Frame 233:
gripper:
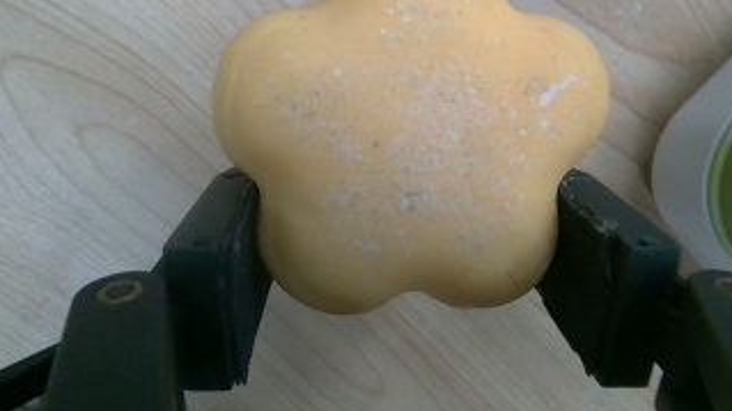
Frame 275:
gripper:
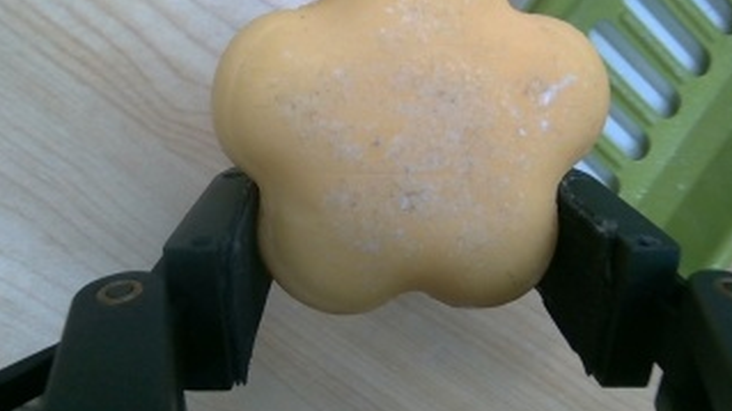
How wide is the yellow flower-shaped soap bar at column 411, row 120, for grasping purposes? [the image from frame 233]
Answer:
A grasp on the yellow flower-shaped soap bar at column 411, row 120 requires a jaw opening of about 2.4 inches.
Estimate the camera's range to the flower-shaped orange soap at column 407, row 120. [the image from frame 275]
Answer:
Relative to the camera, the flower-shaped orange soap at column 407, row 120 sits at a depth of 2.8 inches.
